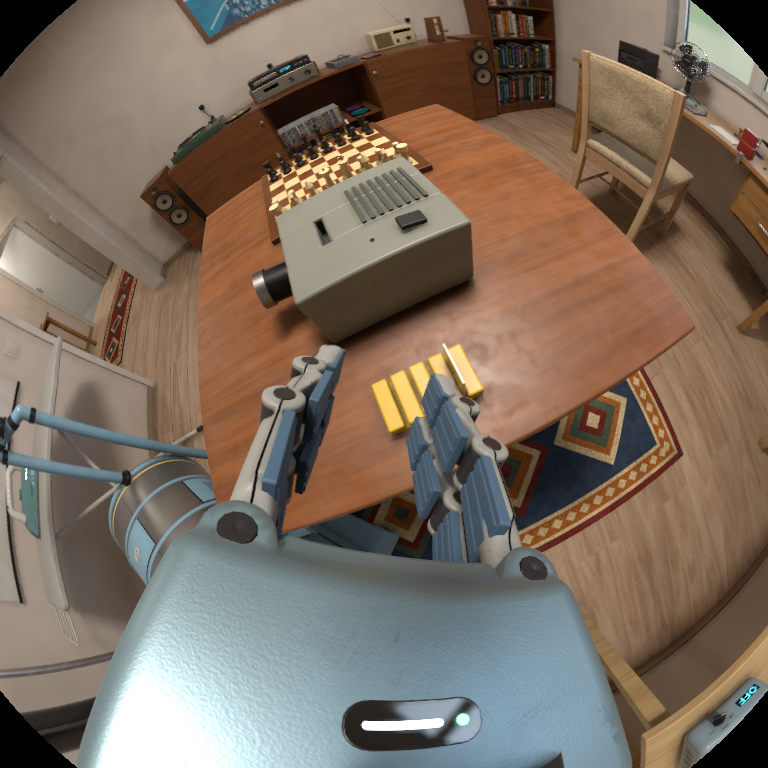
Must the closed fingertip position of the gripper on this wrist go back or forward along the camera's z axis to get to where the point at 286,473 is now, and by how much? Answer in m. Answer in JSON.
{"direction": "back", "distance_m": 0.071}

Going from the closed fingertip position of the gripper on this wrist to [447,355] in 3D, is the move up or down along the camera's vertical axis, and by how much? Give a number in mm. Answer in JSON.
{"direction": "up", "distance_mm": 47}

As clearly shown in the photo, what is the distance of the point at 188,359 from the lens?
1610 millimetres

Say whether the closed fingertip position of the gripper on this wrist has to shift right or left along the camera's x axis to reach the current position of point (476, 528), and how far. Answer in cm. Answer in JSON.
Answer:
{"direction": "right", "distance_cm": 3.0}

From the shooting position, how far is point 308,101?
1423 millimetres

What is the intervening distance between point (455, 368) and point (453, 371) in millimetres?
23

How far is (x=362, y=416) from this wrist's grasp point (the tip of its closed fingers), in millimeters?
222

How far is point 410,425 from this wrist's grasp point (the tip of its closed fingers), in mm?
201

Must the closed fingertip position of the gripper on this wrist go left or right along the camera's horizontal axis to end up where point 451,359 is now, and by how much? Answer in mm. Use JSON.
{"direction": "right", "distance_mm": 74}

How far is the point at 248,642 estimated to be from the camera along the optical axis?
1.01 inches

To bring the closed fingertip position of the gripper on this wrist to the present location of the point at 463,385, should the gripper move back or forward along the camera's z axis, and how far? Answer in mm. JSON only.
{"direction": "forward", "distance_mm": 148}

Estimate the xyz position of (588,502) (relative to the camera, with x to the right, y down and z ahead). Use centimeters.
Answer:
(73.7, 42.7, 83.1)

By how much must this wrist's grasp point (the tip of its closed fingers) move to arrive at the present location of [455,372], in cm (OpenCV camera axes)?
(7.9, -2.8, 15.9)

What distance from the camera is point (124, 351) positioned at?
199.7 centimetres

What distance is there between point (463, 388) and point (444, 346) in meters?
0.05

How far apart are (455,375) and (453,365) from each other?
0.075ft

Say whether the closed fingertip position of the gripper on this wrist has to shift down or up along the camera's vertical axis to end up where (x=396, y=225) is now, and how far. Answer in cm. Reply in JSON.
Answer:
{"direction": "up", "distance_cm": 19.9}

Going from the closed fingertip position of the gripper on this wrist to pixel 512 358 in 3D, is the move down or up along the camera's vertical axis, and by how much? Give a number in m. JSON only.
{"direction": "up", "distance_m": 0.047}

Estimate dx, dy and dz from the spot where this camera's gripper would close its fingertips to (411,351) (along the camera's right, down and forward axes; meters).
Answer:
(0.039, -0.058, 0.228)

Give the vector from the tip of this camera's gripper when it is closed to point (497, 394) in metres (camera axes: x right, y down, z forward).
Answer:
(0.137, -0.004, 0.182)
